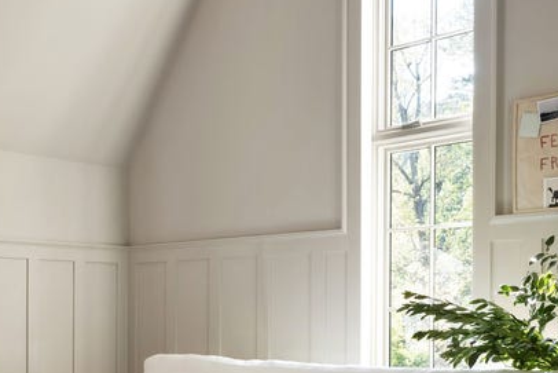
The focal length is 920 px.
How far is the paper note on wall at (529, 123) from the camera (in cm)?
368.4
